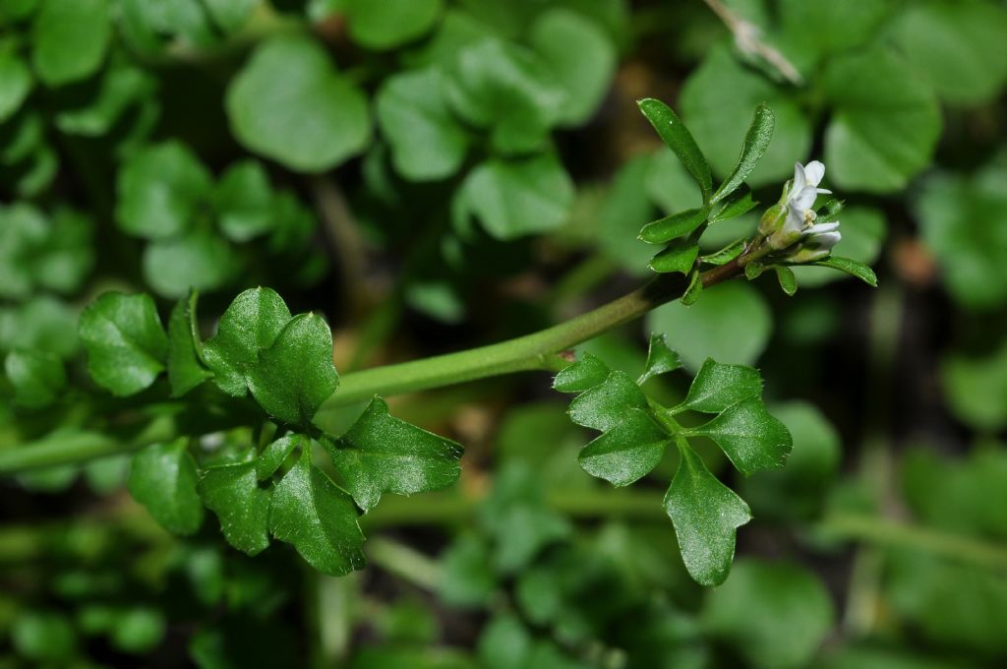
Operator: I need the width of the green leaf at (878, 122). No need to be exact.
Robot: It's about 13 mm across.
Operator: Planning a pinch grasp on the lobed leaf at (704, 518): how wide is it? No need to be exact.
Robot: It's about 7 mm across.
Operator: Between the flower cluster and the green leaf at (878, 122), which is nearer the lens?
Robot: The flower cluster is the nearer one.
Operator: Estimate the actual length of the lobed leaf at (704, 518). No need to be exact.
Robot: 13 mm end to end.
